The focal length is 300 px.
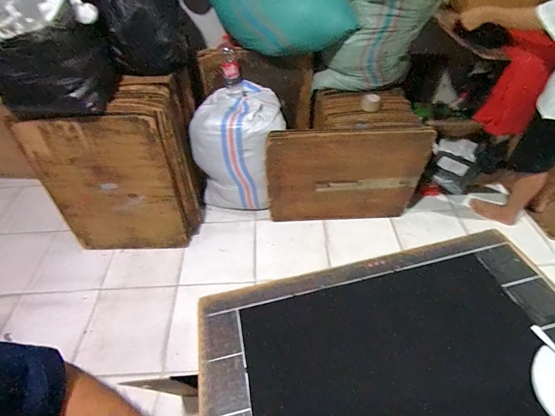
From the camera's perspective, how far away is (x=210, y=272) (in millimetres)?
1638

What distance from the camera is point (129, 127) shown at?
1.286 metres

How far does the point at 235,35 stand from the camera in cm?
147.8

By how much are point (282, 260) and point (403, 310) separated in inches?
39.61

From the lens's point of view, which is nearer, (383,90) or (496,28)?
(496,28)

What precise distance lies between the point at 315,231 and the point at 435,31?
47.98 inches

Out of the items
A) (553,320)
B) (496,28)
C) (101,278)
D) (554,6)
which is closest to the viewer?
(553,320)

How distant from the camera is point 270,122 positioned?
141.0 cm

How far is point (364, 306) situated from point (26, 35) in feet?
4.388

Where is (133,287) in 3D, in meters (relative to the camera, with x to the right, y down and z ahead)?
(-0.760, 0.420, 1.599)

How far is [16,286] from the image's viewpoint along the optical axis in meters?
1.628

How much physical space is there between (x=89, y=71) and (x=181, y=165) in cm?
53.0

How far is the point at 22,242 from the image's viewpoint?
1.805 m

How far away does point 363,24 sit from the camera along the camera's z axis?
4.696ft

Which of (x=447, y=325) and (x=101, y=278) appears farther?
(x=101, y=278)

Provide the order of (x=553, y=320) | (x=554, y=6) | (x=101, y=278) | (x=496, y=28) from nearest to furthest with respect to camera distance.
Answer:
(x=553, y=320)
(x=554, y=6)
(x=496, y=28)
(x=101, y=278)

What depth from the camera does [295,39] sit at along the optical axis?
1.526 metres

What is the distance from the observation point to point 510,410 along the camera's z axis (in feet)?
1.780

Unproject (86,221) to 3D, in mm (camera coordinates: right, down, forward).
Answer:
(-1034, 73, 1625)

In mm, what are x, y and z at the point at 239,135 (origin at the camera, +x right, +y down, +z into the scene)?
(-178, -345, 1409)

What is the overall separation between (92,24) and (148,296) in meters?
1.235

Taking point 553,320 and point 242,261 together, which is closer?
point 553,320

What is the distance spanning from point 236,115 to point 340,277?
39.53 inches
